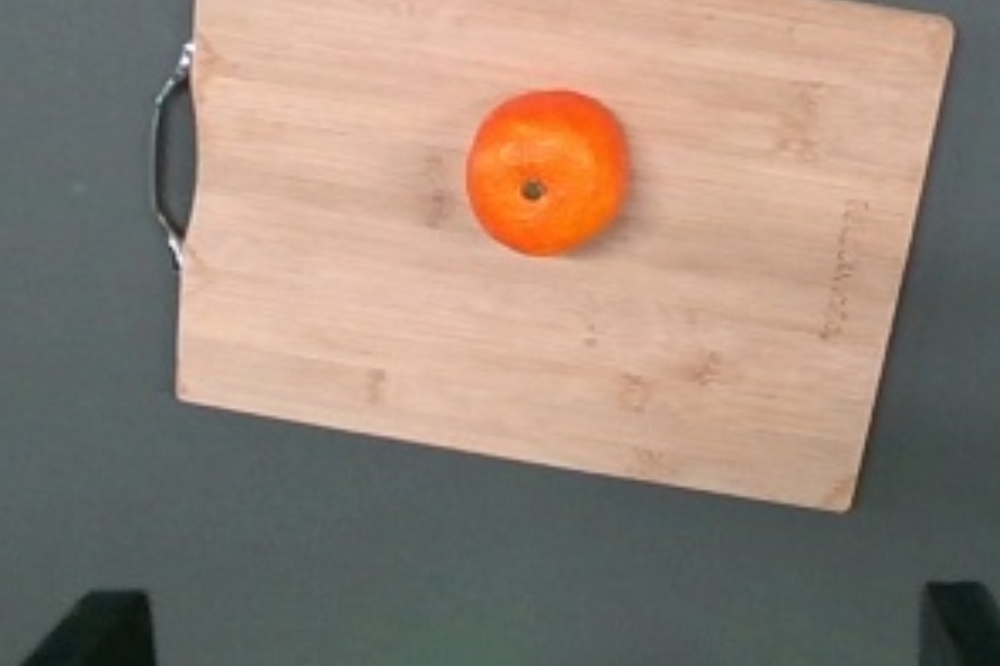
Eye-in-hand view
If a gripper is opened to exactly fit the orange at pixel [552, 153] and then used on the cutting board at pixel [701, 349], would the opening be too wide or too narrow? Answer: Too narrow.
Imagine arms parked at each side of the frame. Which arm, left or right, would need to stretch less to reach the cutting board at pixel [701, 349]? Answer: Right.
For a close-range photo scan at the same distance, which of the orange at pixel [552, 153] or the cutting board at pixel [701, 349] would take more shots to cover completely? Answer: The cutting board.
